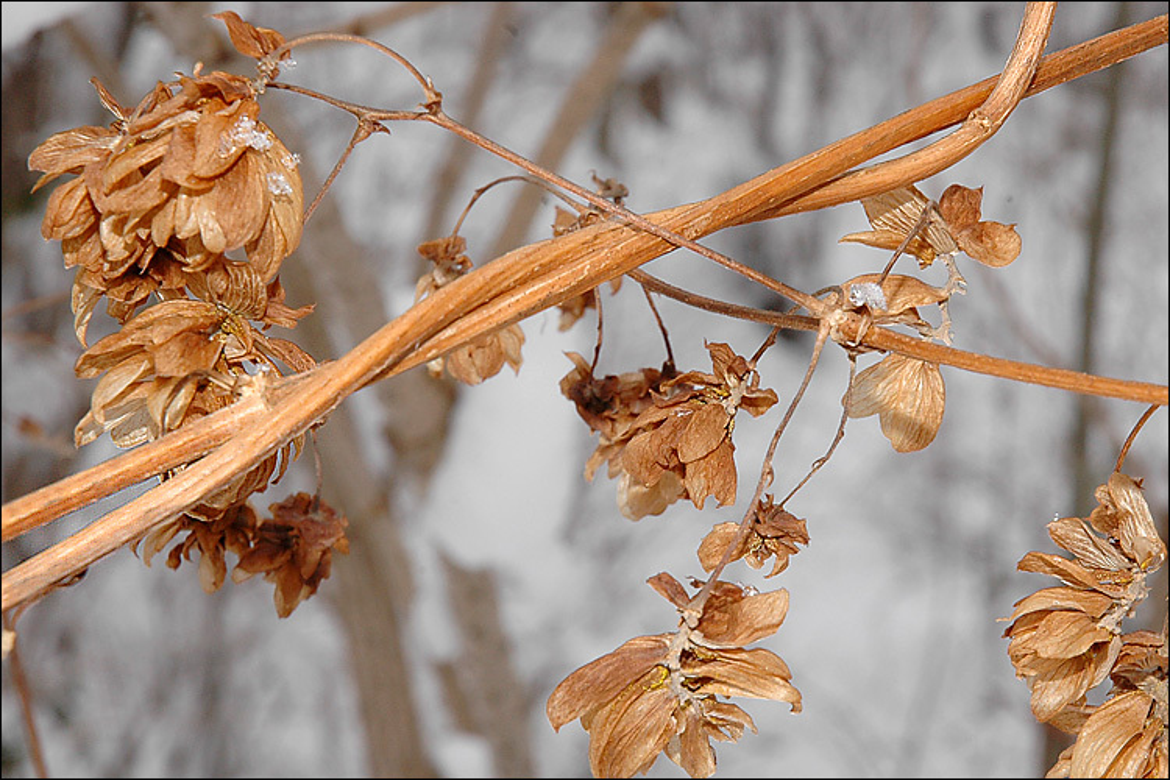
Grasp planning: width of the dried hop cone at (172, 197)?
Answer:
Probably around 3.0cm.
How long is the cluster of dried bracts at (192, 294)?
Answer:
Maybe 6.3cm.
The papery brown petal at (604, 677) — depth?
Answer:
Somewhere near 17.0cm.
